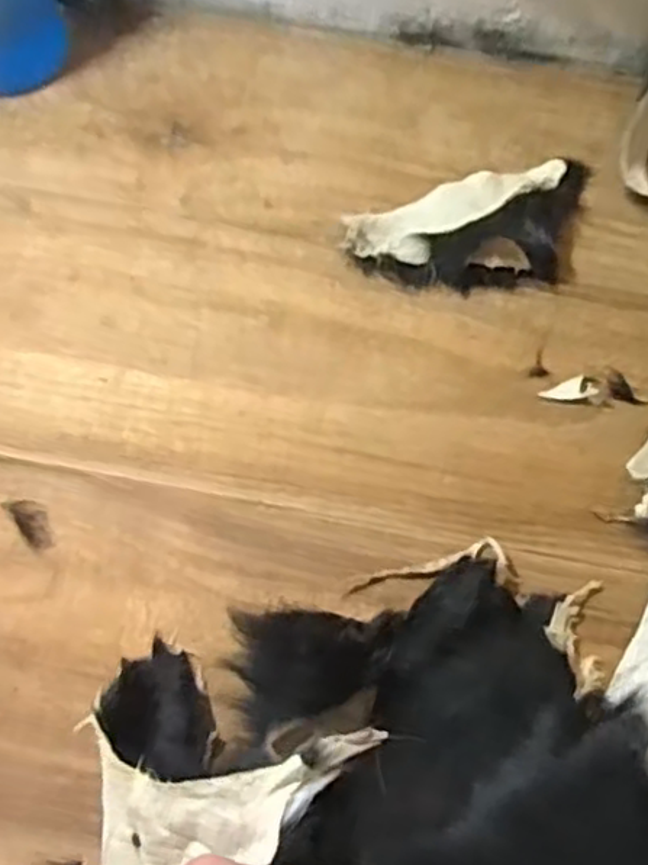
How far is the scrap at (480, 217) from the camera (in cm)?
57.3
